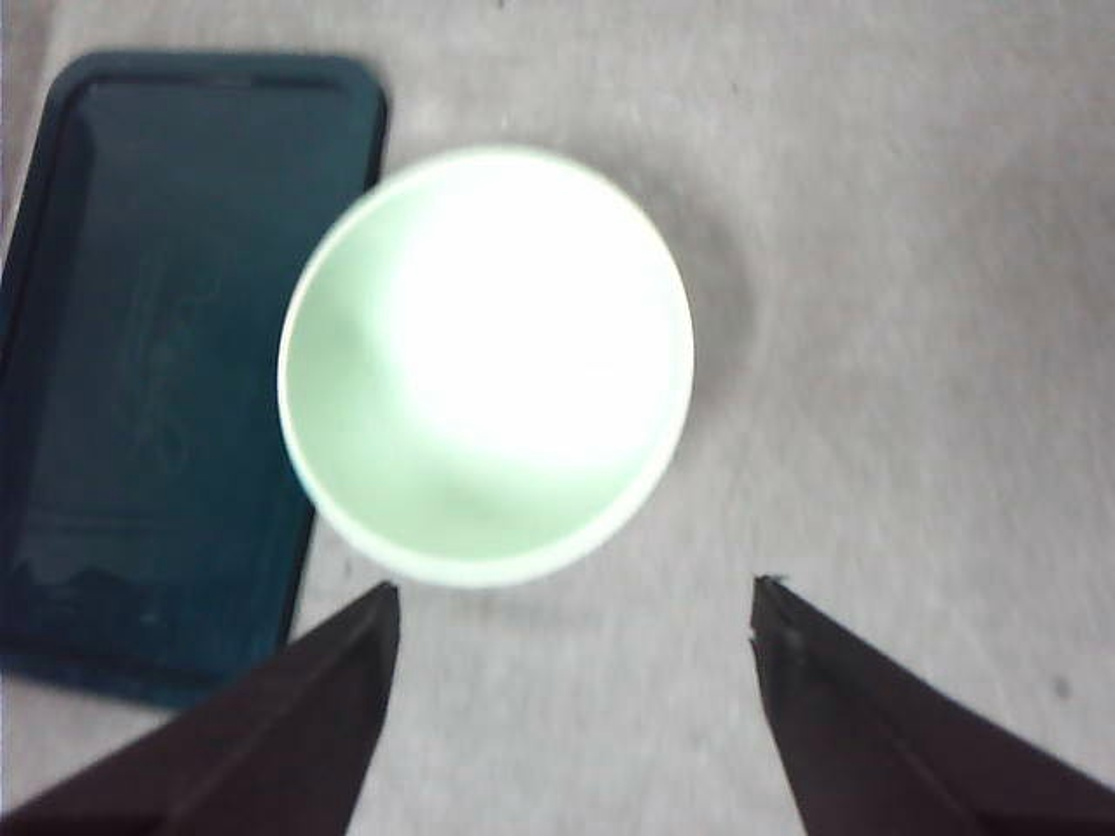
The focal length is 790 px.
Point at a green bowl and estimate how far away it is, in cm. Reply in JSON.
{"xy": [485, 352], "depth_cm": 31.0}
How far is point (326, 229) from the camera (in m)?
0.325
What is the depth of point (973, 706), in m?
0.257
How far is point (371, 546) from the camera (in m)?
0.249
